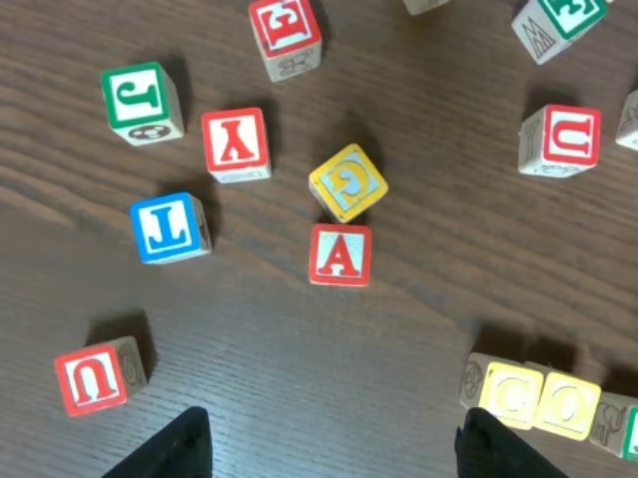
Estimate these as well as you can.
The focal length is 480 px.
Q1. gap between jaw tips and the yellow-topped cube near x=346, y=182?
A1. About 16.4 cm.

Q2. gap between jaw tips and the red-lettered cube near x=339, y=257?
A2. About 15.0 cm.

